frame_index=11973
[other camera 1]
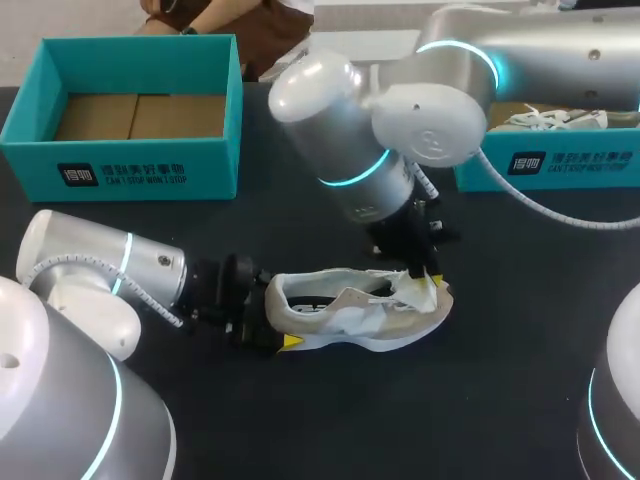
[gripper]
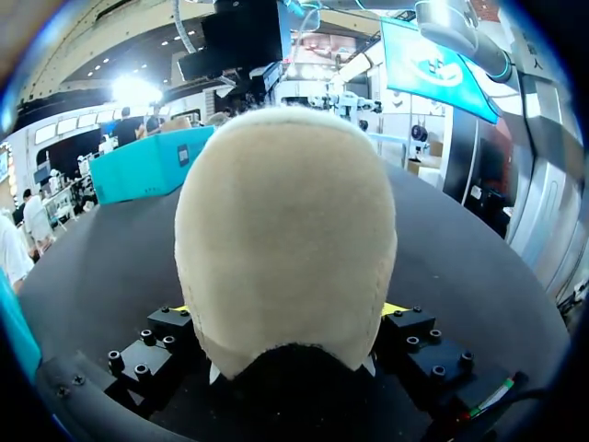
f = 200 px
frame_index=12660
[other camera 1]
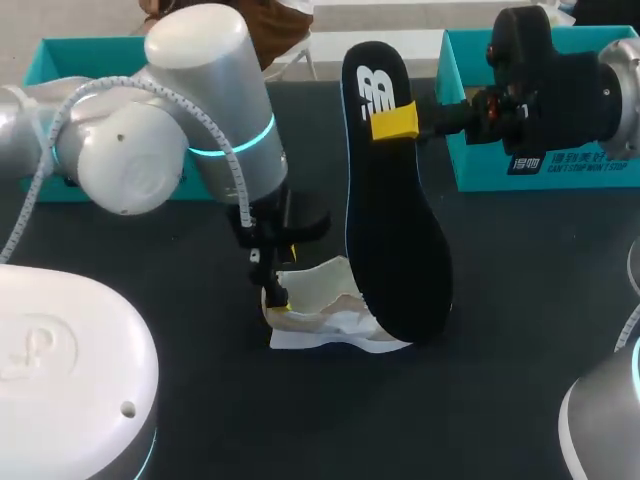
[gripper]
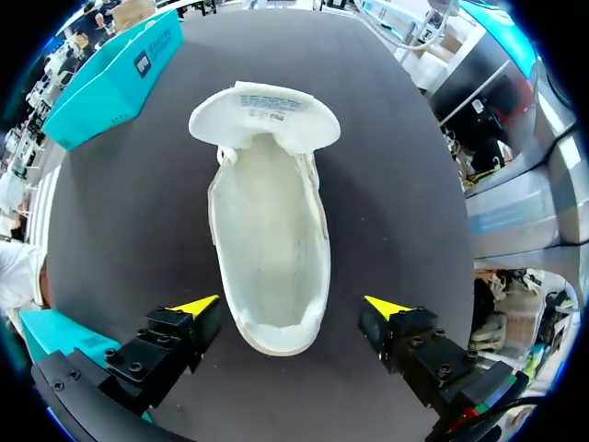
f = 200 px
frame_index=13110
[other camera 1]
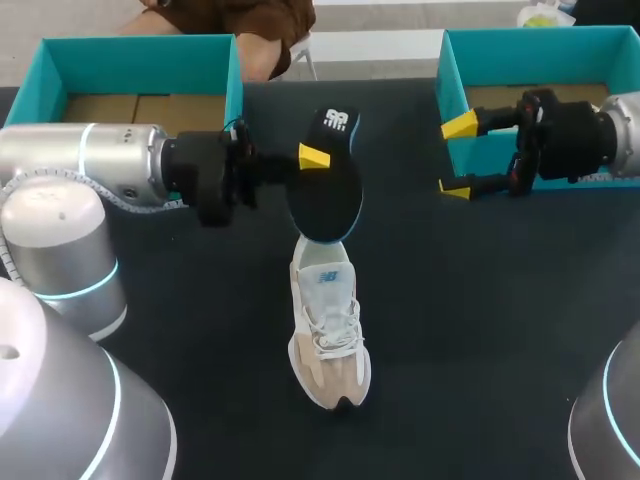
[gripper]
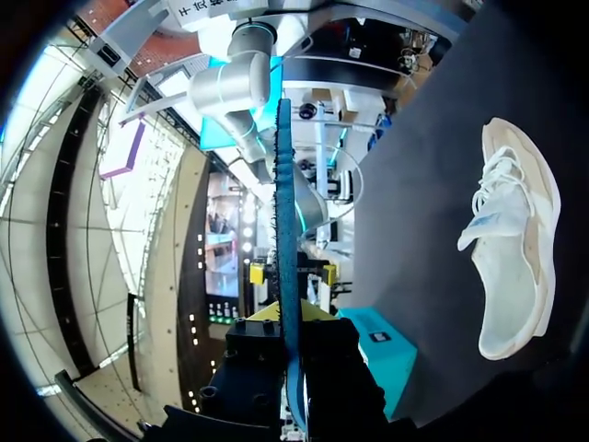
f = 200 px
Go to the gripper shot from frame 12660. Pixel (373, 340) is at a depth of 7.8 centimetres.
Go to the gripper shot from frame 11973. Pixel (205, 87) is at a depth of 401.5 centimetres.
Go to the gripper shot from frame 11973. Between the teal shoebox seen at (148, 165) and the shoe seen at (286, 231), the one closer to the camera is the shoe.
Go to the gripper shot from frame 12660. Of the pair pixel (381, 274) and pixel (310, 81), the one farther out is pixel (310, 81).
